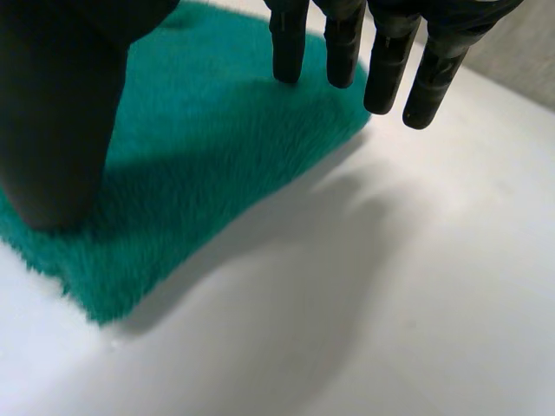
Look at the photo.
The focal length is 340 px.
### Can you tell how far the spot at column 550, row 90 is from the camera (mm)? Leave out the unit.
488

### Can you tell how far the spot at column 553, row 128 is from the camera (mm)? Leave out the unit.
423

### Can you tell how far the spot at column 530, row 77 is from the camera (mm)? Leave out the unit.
500

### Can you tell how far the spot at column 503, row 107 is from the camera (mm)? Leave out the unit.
433

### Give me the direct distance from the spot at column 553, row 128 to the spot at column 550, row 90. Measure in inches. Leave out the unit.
4.2

